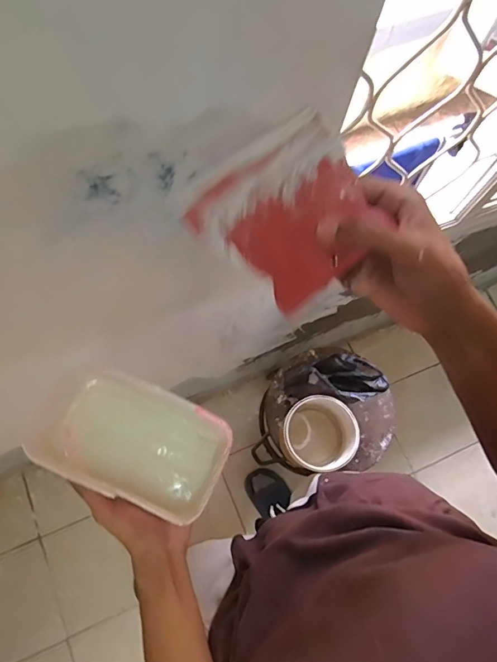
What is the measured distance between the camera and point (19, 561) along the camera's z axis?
4.489 feet

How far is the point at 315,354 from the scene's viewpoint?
1.142m

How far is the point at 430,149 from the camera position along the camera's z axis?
1166 mm

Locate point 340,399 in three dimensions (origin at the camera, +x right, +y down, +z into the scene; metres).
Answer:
(0.200, 0.149, 0.963)

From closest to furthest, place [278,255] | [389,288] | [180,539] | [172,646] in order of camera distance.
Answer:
[278,255]
[389,288]
[172,646]
[180,539]

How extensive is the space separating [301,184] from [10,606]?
5.203ft

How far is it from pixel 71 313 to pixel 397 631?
728 mm

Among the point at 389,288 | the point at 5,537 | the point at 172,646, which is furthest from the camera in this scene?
the point at 5,537

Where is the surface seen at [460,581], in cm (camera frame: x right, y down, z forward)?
(15.0, 17.7, 31.2)

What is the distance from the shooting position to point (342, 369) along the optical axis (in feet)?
3.329

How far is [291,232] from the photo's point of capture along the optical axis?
0.299m

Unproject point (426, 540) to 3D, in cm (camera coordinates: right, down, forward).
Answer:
(15.2, 18.0, 37.9)

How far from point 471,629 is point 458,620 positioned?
1.1cm

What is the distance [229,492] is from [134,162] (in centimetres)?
124.9

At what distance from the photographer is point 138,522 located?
45.2cm

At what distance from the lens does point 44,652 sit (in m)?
1.310

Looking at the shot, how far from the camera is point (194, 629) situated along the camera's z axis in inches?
16.47

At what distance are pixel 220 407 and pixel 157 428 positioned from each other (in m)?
1.020

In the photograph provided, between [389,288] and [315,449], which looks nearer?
[389,288]

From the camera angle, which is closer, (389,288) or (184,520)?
(389,288)

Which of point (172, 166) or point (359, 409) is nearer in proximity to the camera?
point (172, 166)

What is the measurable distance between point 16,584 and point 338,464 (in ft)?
3.643

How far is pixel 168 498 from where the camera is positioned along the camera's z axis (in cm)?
45.7
